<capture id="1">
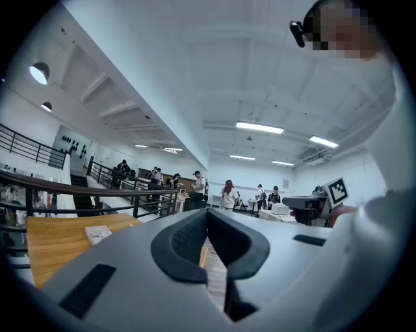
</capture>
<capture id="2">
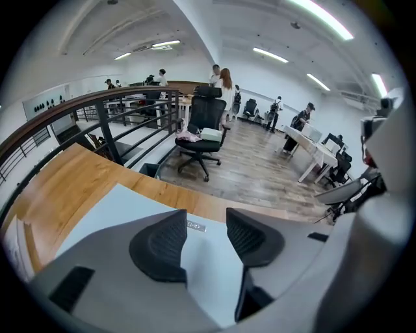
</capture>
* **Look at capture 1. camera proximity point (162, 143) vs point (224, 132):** point (224, 132)
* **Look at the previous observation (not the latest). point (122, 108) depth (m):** 2.9
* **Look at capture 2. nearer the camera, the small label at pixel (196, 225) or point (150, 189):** small label at pixel (196, 225)
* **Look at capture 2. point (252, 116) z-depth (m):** 4.3
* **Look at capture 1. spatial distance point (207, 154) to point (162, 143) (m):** 3.0
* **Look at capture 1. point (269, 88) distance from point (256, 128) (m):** 1.1
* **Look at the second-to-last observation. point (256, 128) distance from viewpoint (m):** 2.2
